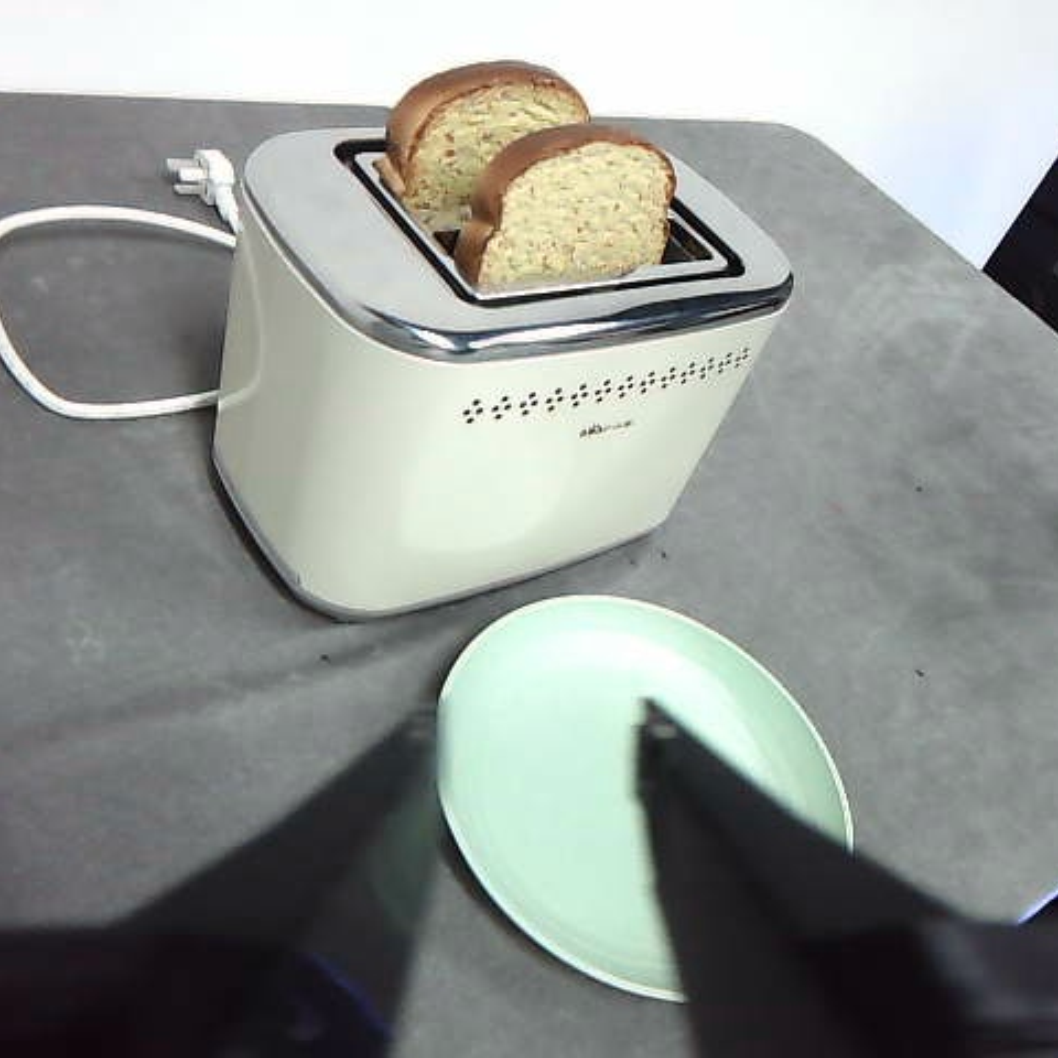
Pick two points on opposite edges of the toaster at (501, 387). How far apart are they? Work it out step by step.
Actual size ~ 24.6 cm
Edge pixels: (223, 360), (726, 410)
Size in pixels = sqrt((726 - 223)**2 + (410 - 360)**2) = 505 px
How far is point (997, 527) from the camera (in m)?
0.728
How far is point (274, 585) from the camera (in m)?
0.495
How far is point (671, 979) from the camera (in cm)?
40.4
